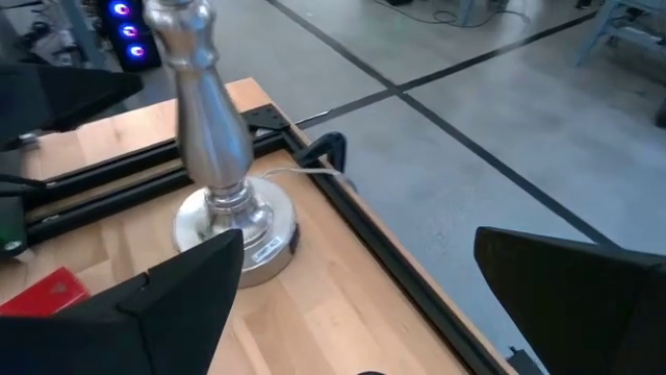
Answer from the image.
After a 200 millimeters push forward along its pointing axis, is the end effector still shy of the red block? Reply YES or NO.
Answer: NO
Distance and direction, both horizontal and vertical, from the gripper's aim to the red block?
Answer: left: 259 millimeters and down: 141 millimeters
